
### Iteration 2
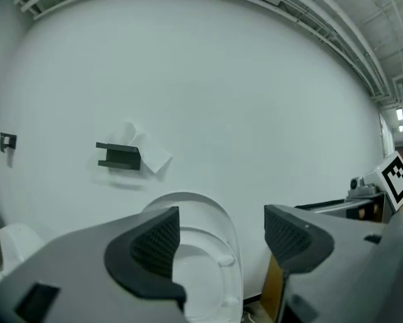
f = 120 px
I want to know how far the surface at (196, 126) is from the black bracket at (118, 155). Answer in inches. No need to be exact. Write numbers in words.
fifteen inches
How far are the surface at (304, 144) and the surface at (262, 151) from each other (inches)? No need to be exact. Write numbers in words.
fourteen inches
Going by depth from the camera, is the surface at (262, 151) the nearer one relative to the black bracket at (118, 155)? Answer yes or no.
no
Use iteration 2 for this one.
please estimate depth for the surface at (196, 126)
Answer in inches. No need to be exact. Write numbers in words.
twenty-two inches

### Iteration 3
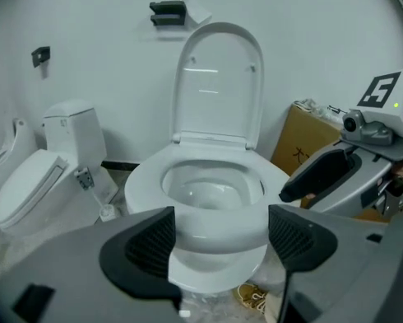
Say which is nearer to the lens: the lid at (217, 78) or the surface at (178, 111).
the lid at (217, 78)
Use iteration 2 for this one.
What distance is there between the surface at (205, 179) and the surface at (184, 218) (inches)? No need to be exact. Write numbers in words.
eight inches
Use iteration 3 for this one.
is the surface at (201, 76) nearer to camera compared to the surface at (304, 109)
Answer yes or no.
yes
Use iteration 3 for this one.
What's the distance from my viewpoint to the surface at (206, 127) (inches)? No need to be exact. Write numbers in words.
twenty-two inches
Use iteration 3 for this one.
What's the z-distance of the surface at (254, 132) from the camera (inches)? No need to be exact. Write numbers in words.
twenty inches
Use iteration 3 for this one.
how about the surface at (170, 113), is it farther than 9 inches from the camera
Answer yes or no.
yes
